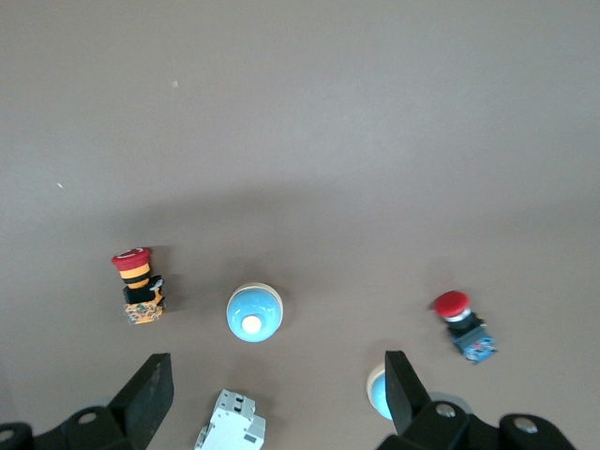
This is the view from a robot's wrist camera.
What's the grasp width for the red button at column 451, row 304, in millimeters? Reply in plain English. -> The real-world width of the red button at column 451, row 304 is close to 36mm.
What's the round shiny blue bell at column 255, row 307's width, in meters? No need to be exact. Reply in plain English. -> Side to side, the width of the round shiny blue bell at column 255, row 307 is about 0.06m.
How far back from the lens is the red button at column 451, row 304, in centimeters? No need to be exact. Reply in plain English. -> The camera is separated from the red button at column 451, row 304 by 40cm.
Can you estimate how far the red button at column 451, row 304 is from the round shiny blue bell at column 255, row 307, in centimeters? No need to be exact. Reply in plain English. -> The round shiny blue bell at column 255, row 307 and the red button at column 451, row 304 sit about 22cm from each other.
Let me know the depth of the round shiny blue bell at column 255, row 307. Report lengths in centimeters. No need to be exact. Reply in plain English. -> From where the picture was taken, the round shiny blue bell at column 255, row 307 is about 39cm away.
